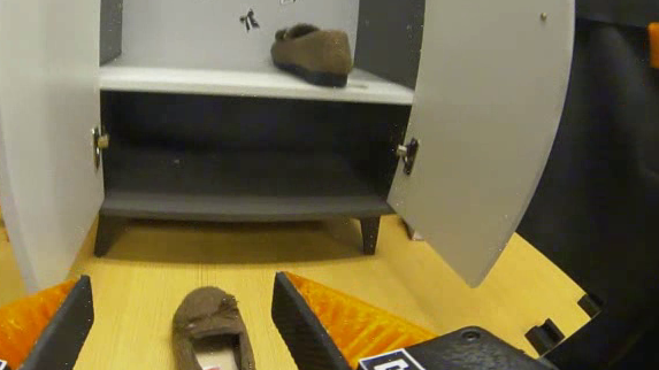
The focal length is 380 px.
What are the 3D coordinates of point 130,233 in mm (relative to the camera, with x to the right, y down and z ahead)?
(-294, 96, 500)

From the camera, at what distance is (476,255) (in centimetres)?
44.3

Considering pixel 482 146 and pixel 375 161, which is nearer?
pixel 482 146

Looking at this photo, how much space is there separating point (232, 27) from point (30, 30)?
475mm

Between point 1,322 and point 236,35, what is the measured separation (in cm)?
65.0

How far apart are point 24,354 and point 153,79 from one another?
388 mm

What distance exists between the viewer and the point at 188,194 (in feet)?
1.509

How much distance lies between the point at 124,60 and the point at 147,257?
36.6 centimetres

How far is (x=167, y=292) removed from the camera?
1.409 ft

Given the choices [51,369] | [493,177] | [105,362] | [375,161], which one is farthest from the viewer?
[375,161]

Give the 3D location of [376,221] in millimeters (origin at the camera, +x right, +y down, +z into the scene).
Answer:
(82, 70, 620)

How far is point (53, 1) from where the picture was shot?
0.198 meters

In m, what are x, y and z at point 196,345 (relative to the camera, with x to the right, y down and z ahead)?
(-0.120, 0.199, 0.342)

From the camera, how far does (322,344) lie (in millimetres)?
112

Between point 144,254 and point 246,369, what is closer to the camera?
point 246,369

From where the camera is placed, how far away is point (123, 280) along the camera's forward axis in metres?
0.419

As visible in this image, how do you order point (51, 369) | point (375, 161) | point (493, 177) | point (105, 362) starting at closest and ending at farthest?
point (51, 369)
point (105, 362)
point (493, 177)
point (375, 161)

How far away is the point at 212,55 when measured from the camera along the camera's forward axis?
609 mm

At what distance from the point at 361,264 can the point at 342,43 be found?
0.390 m

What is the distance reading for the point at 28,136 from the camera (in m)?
0.195

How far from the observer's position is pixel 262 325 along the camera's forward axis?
1.417 ft

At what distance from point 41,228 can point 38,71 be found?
0.148 metres

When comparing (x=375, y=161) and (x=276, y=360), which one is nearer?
(x=276, y=360)
